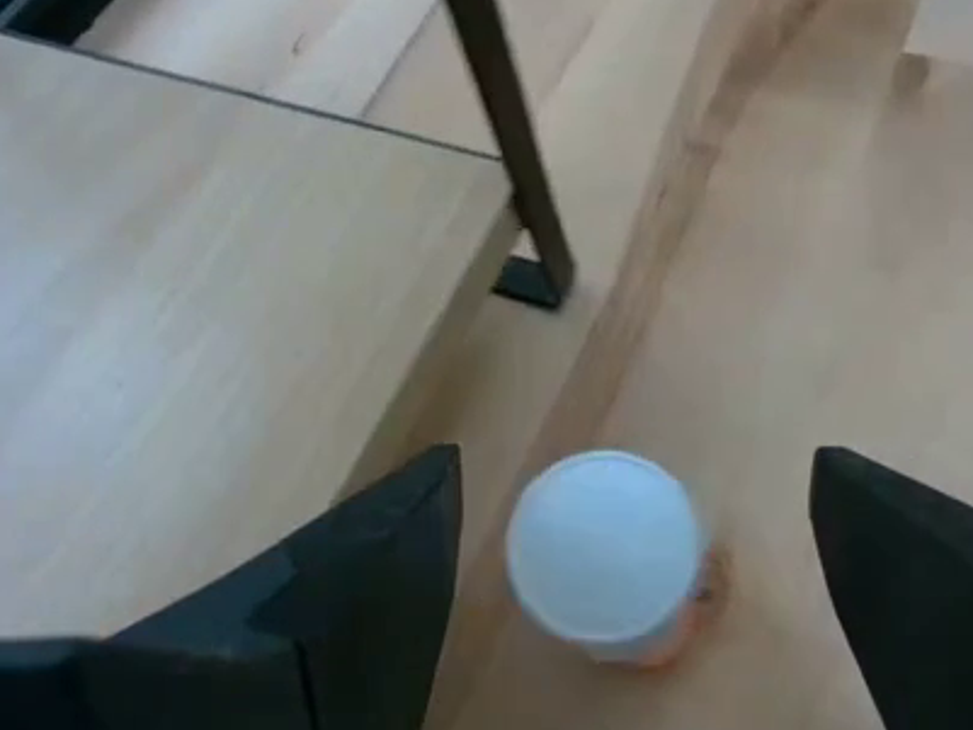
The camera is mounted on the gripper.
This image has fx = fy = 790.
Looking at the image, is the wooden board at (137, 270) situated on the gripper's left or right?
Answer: left
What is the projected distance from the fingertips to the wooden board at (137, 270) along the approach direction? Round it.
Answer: about 6cm
